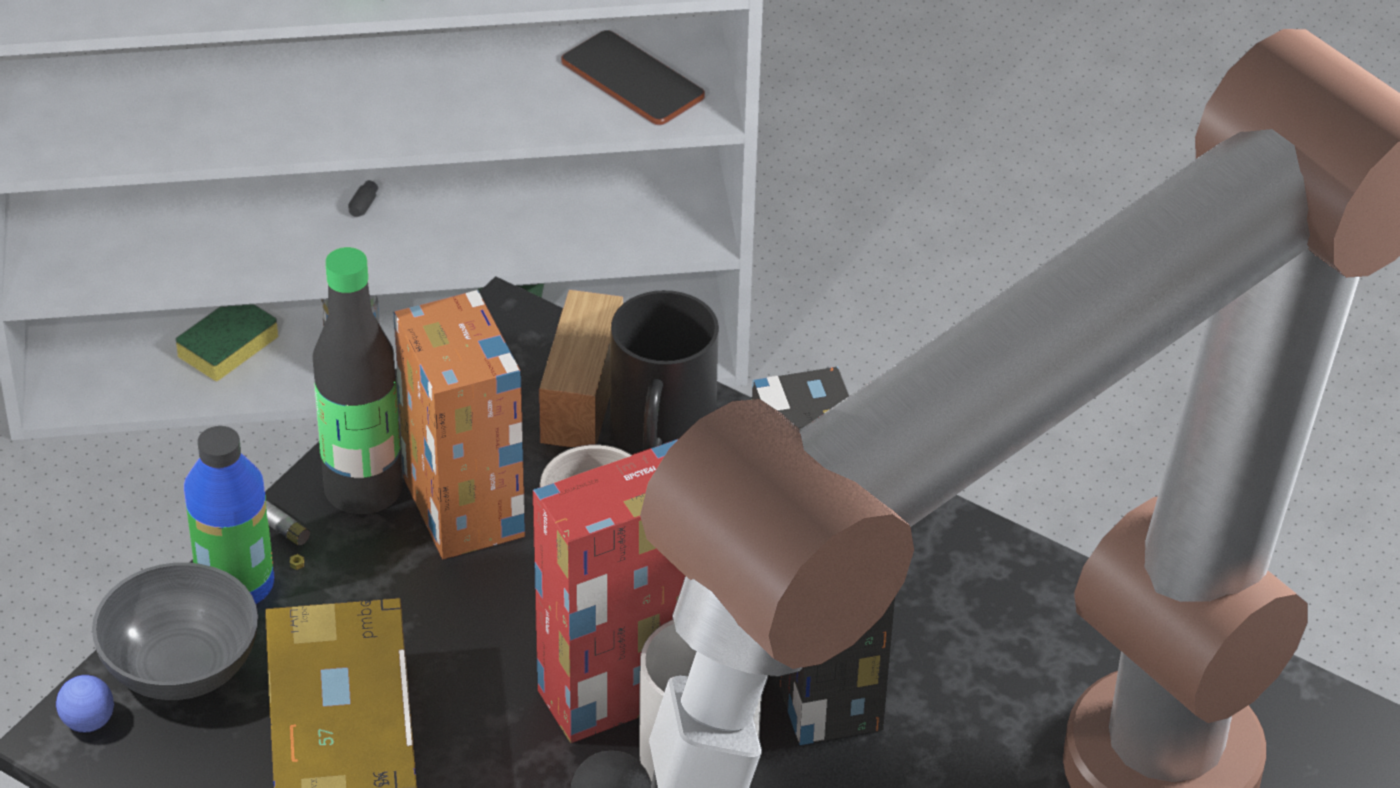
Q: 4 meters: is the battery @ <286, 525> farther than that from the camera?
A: Nope.
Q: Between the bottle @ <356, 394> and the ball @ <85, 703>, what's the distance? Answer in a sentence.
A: That's roughly 0.30 meters.
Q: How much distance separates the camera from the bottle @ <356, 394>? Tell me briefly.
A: Around 2.41 meters.
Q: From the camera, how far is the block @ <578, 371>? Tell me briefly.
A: 2.52 meters or so.
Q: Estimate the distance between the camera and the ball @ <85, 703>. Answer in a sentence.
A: It's about 2.31 meters away.
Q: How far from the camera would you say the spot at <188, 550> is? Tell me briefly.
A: Maybe 3.55 meters.
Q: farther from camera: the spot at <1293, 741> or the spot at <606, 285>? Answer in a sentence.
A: The spot at <606, 285> is further.
